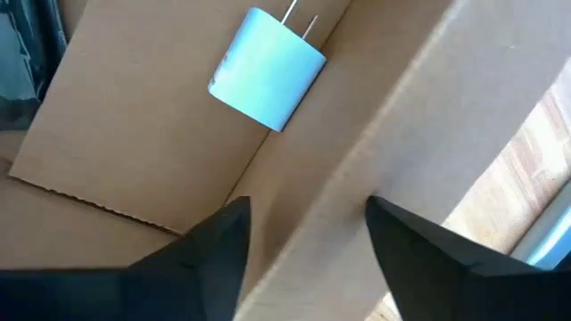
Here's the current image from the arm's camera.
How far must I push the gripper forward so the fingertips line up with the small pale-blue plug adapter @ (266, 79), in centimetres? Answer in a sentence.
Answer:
The remaining forward travel before the fingers are even with the small pale-blue plug adapter @ (266, 79) is 5.2 centimetres.
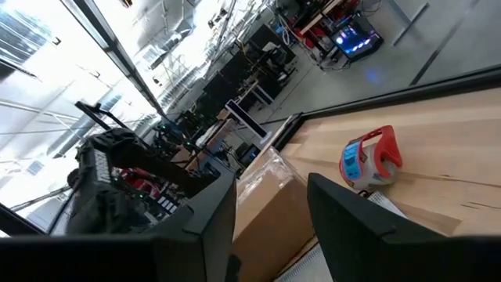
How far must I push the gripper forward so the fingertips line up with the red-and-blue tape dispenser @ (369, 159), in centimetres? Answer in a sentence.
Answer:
The remaining forward travel before the fingers are even with the red-and-blue tape dispenser @ (369, 159) is 21.3 centimetres.
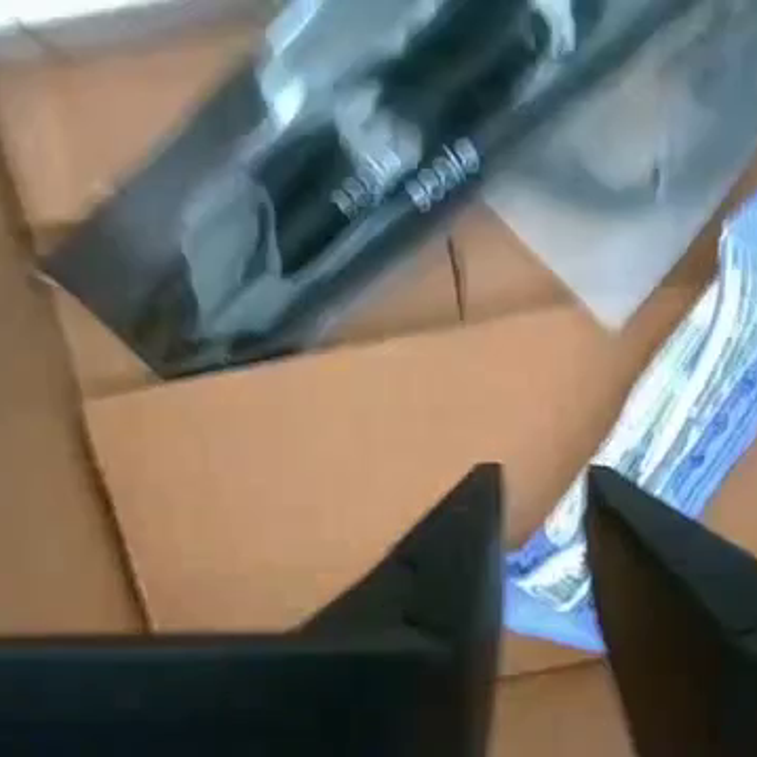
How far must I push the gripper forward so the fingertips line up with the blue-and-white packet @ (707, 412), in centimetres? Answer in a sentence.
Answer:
The remaining forward travel before the fingers are even with the blue-and-white packet @ (707, 412) is 7.0 centimetres.
